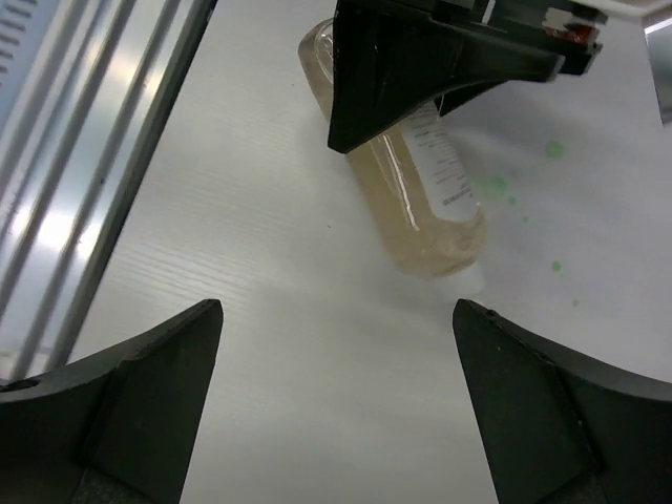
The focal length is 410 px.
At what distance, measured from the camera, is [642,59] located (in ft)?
1.118

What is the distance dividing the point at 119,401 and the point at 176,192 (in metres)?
0.238

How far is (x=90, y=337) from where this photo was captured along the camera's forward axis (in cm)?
28.4

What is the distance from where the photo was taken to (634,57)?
340mm

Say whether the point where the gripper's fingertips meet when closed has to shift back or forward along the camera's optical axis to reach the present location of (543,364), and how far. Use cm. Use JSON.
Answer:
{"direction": "back", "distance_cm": 6.3}

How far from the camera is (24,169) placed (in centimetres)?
28.7

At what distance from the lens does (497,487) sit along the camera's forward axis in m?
0.110

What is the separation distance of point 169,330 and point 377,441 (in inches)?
9.08

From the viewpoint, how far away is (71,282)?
28.5cm

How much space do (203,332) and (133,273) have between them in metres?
0.188

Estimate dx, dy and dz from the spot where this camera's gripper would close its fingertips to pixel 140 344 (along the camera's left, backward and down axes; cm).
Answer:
(4.8, 4.8, 0.3)

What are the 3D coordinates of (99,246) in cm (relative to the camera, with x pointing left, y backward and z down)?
(17.1, -28.9, -0.7)

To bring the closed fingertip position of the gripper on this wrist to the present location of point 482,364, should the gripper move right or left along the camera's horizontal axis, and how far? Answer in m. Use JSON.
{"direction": "right", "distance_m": 0.043}

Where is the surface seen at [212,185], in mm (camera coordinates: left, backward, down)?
(93, -300, -52)

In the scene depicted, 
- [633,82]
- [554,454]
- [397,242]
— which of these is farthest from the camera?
[633,82]

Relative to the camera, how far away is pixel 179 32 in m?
0.305

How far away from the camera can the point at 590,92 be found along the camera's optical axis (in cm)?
33.4

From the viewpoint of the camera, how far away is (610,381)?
7.4cm

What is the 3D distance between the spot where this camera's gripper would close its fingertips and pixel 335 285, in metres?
0.154

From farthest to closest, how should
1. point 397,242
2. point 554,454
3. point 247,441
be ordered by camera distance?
point 247,441 → point 397,242 → point 554,454

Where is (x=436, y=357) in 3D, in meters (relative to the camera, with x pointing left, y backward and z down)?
(-0.072, -0.307, 0.075)

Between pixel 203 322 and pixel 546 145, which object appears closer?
pixel 203 322

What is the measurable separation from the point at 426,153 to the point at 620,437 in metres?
0.189

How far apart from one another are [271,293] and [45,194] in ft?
0.569

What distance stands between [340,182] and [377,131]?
10.0 cm
